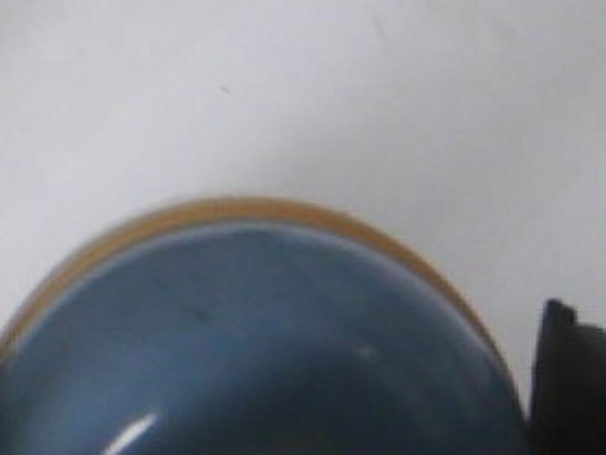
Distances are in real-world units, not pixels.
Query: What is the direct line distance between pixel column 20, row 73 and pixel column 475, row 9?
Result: Approx. 121 mm.
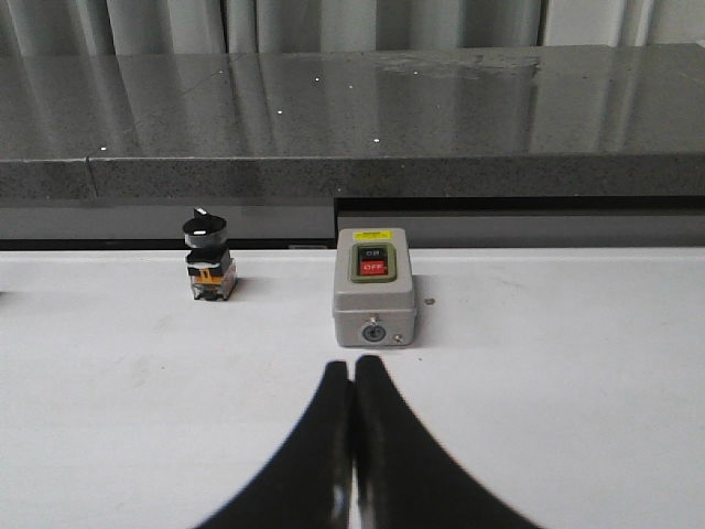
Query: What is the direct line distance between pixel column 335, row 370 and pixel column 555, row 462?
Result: Approx. 249 mm.
